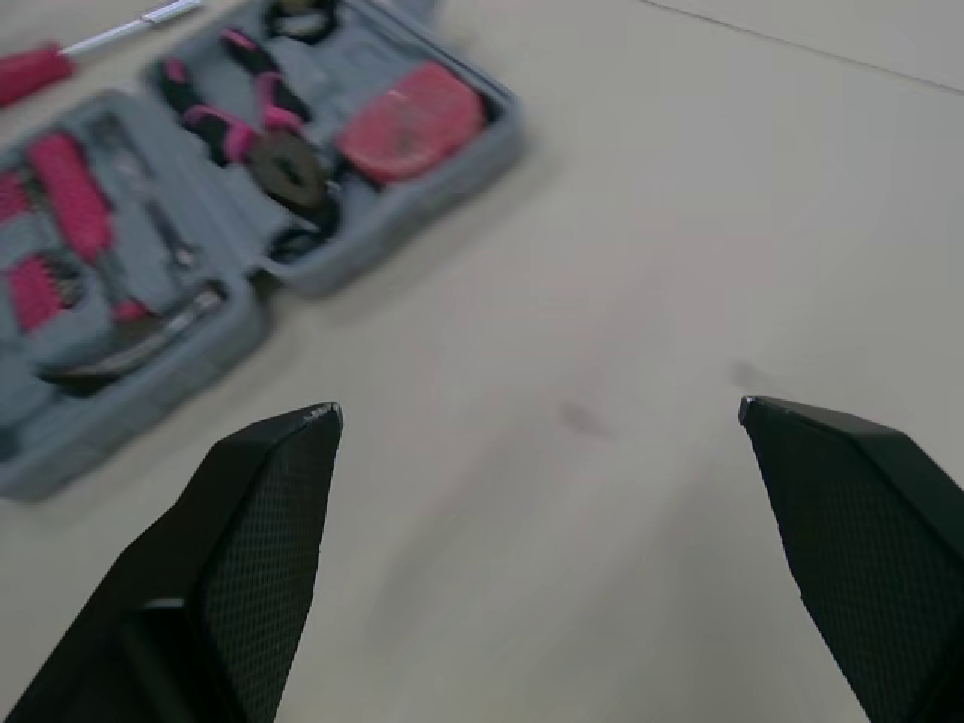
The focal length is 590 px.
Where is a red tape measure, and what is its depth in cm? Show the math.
Position in the image: (407, 121)
Endpoints: (357, 168), (469, 86)
Apparent size = √((469 - 357)² + (168 - 86)²) = 139 px
Real size ≈ 5.6 cm
Depth = focal length · real size / apparent size = 590 · 5.6 / 139 = 23.8 cm
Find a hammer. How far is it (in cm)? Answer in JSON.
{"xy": [158, 330], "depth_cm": 22.0}
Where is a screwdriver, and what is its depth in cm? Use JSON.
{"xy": [33, 70], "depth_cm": 36.1}
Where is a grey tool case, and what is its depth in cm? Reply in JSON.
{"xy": [485, 155], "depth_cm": 23.2}
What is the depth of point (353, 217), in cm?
24.0
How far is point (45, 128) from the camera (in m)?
0.30
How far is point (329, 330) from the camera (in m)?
0.23
